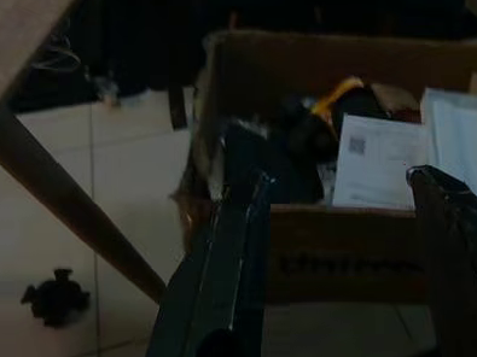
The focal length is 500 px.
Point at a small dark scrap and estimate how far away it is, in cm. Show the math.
Pixel: (57, 297)
Opposite edges: (43, 282), (68, 316)
Span in the image = √((68 − 43)² + (316 − 282)²) = 42 px
Real span ≈ 7.8 cm
Distance = focal length × real span ÷ span in the image = 500 × 7.8 ÷ 42 = 92.9 cm
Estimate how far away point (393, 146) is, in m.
0.56
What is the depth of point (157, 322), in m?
0.07
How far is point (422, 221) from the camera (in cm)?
10.2
